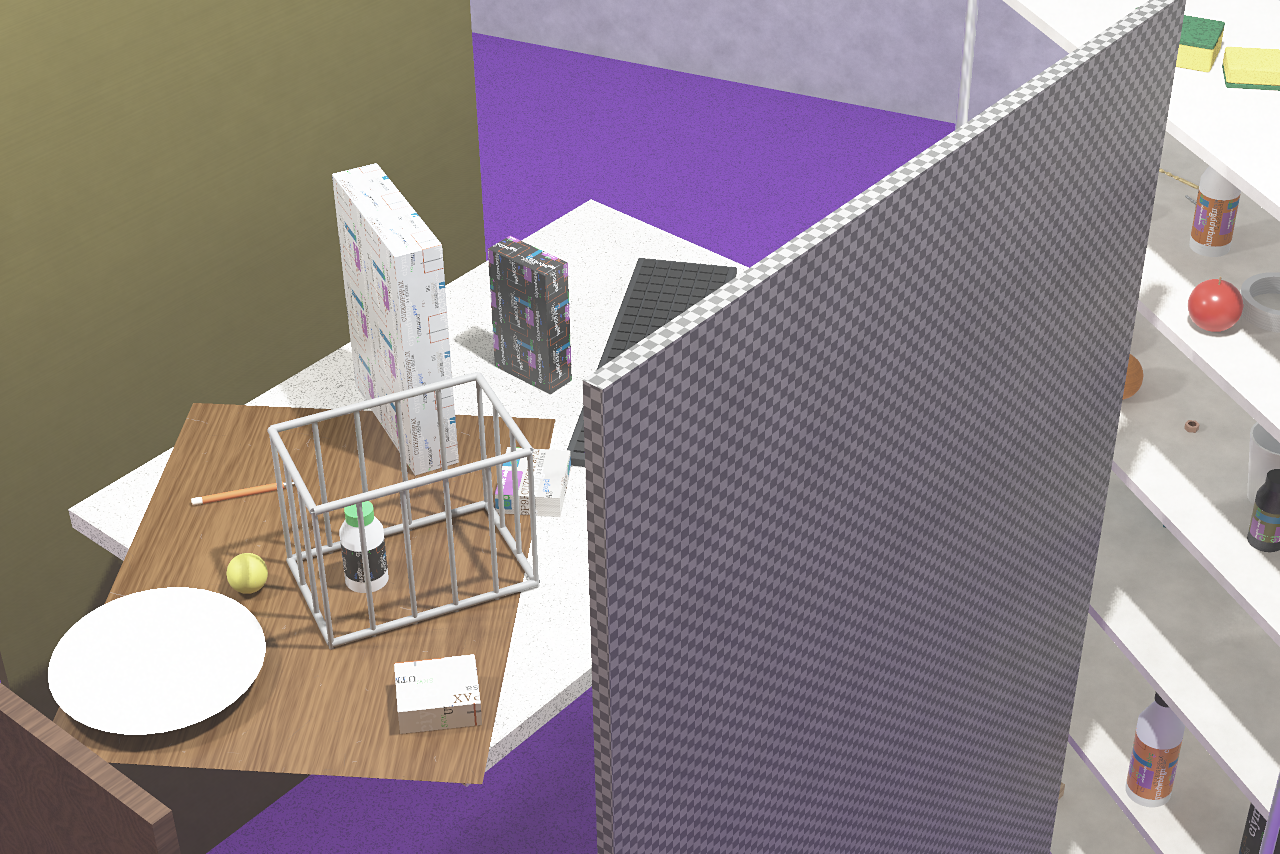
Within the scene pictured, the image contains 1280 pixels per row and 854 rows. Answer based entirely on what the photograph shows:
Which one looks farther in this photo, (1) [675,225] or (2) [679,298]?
(1) [675,225]

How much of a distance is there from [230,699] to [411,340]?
0.447 meters

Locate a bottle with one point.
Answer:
[355,552]

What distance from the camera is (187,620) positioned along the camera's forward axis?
7.057 ft

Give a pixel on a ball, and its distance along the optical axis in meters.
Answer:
(247, 573), 2.169 meters

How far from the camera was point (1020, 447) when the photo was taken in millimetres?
2229

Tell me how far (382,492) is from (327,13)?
0.856 meters

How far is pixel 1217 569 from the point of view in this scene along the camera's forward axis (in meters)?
2.479

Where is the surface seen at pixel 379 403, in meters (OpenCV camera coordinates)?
(-0.272, -0.024, 2.162)

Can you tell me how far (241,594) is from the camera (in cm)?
219.6

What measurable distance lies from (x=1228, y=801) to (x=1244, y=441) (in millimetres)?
519

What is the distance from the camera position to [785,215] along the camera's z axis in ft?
15.088

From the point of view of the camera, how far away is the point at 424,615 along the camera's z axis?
215.3 cm

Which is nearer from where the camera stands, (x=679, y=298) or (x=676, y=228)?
(x=679, y=298)

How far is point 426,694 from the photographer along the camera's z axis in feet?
6.652

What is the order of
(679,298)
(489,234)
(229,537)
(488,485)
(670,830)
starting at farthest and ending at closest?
(489,234) > (679,298) > (229,537) > (488,485) > (670,830)

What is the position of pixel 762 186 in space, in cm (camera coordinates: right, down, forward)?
(27.8, -54.5, 470.2)

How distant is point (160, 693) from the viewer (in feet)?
6.794

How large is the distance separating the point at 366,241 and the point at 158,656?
0.501m
